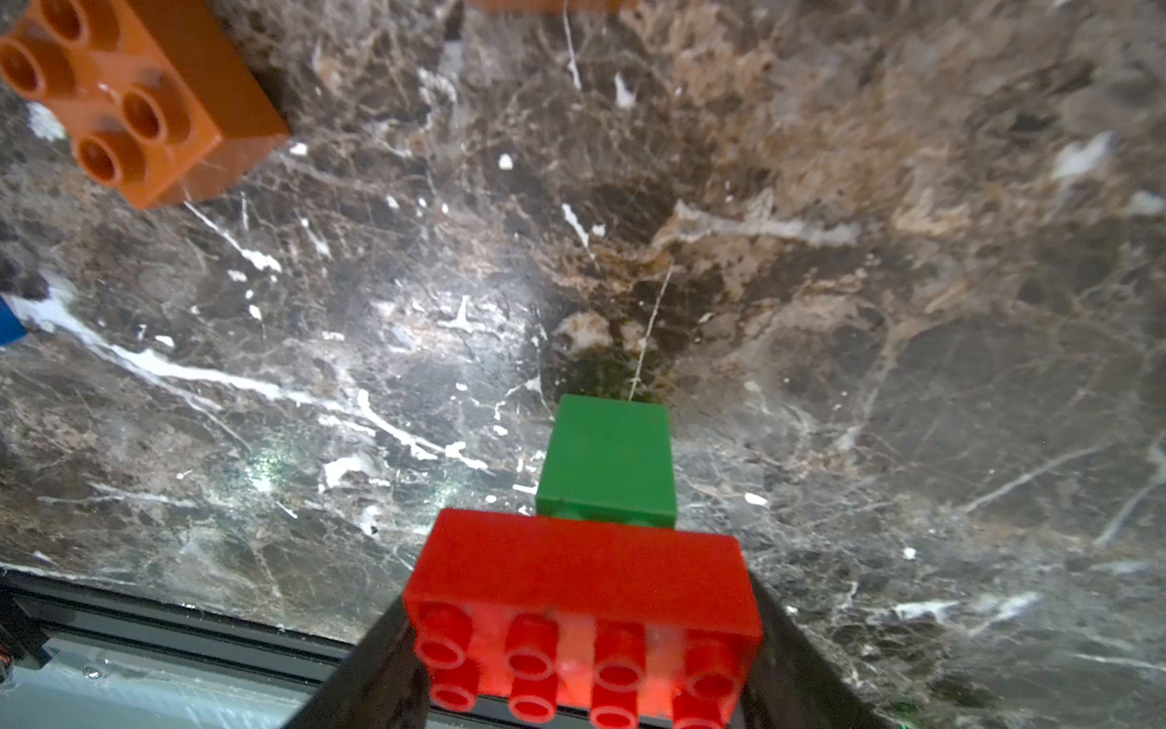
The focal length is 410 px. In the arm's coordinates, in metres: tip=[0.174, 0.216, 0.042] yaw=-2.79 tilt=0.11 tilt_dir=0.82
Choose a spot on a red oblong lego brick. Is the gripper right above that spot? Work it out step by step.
Red oblong lego brick: pixel (580, 567)
Spot straight below the gripper: (585, 595)
Error right in the image ≈ 0.000 m
Error up in the image ≈ 0.021 m
Image right, in the arm's axes = (cos(yaw), sin(yaw)) = (cos(-2.79), sin(-2.79)) = (-0.939, -0.344)
Image up, in the arm's axes = (-sin(yaw), cos(yaw)) = (0.344, -0.939)
Move = error right · image right + error up · image up = 0.000 · (-0.939, -0.344) + 0.021 · (0.344, -0.939) = (0.007, -0.020) m
New position = tip + move = (0.174, 0.216) + (0.007, -0.020) = (0.181, 0.196) m
Length of the move = √(0.007² + (-0.020)²) = 0.021 m
Lined up (within 0.02 m)? 0.021 ≥ 0.02, so no
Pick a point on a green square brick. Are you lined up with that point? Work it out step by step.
Green square brick: pixel (609, 460)
Spot straight below the gripper: (585, 595)
Error right in the image ≈ 0.004 m
Error up in the image ≈ 0.022 m
Image right, in the arm's axes = (cos(yaw), sin(yaw)) = (cos(-2.79), sin(-2.79)) = (-0.939, -0.344)
Image up, in the arm's axes = (-sin(yaw), cos(yaw)) = (0.344, -0.939)
Move = error right · image right + error up · image up = 0.004 · (-0.939, -0.344) + 0.022 · (0.344, -0.939) = (0.004, -0.022) m
New position = tip + move = (0.174, 0.216) + (0.004, -0.022) = (0.178, 0.194) m
Length of the move = √(0.004² + (-0.022)²) = 0.022 m
Lined up (within 0.02 m)? 0.022 ≥ 0.02, so no
